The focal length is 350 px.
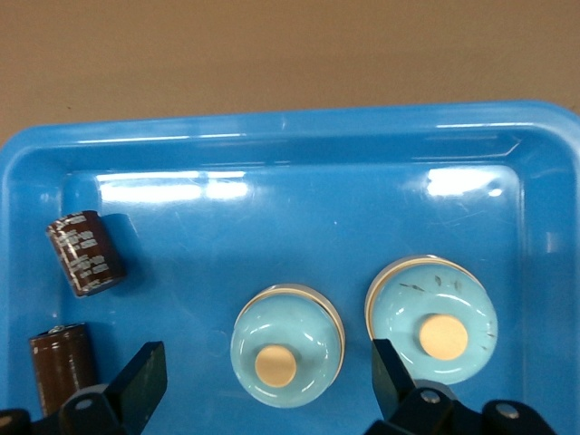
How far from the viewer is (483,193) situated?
192mm

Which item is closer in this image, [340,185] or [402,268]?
[402,268]

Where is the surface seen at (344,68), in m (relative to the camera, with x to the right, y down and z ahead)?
(0.031, -0.090, 0.208)

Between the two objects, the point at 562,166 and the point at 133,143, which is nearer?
the point at 562,166

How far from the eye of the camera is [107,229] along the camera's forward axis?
232 millimetres

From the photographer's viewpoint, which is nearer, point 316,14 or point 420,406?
point 420,406

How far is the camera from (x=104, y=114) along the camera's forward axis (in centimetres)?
23.6

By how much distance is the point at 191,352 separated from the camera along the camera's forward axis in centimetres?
22.2

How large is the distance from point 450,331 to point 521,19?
0.569ft

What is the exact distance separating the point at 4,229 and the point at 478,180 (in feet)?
0.894

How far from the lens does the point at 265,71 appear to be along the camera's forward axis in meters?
0.217

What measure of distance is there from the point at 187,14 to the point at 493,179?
0.214 metres

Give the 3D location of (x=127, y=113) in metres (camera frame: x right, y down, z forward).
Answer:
(-0.110, -0.071, 0.233)

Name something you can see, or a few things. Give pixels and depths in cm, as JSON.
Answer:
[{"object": "capacitors", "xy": [62, 363], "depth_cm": 20.8}]

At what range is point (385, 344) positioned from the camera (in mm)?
139

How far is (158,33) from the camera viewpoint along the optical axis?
0.755 feet

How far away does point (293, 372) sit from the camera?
165mm

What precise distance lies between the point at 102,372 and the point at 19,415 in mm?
151
